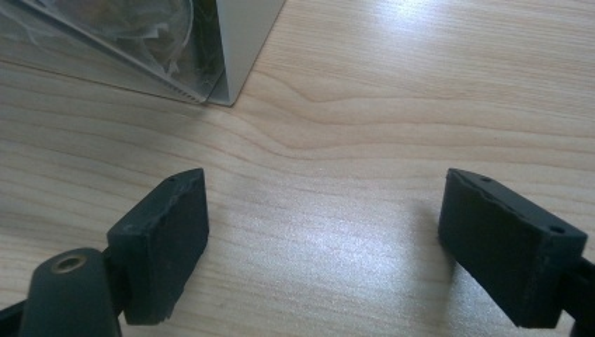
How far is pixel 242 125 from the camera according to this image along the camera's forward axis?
12.3 centimetres

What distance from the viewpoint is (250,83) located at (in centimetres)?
13.4

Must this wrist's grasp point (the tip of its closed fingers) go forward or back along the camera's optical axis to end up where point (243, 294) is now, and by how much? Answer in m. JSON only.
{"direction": "back", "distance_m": 0.020}

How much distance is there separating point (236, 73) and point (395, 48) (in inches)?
3.02

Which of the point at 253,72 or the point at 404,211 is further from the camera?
the point at 253,72

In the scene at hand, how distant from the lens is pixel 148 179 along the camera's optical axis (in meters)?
0.111

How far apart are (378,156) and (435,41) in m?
0.075

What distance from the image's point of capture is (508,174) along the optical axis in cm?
11.1

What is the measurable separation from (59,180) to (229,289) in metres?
0.077

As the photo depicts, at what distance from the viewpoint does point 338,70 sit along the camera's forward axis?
0.137m

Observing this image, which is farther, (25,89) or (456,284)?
(25,89)

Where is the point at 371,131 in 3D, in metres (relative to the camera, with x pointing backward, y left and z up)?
(-0.121, -0.030, 0.015)

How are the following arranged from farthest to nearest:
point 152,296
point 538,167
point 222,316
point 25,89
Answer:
1. point 25,89
2. point 538,167
3. point 222,316
4. point 152,296

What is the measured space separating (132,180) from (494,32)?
6.98 inches

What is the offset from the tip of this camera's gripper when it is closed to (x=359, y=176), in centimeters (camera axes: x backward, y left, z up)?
(0.1, -1.4, 0.6)

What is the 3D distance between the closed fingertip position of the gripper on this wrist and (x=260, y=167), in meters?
0.024

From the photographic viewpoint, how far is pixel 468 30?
0.492ft

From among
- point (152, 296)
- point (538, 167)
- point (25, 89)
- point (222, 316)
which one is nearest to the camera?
point (152, 296)

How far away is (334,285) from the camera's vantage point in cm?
9.3

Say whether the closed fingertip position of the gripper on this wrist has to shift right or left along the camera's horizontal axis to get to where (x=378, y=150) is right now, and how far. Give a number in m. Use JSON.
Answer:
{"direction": "right", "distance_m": 0.022}

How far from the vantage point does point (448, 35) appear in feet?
0.486

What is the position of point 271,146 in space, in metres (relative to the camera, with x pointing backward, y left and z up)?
(-0.118, 0.010, 0.009)

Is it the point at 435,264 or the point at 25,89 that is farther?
the point at 25,89

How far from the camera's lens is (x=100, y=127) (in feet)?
0.403

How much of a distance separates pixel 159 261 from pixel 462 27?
168mm

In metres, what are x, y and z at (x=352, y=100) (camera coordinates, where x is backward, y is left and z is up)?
(-0.129, -0.024, 0.029)

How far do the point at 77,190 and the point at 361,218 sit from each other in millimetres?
102
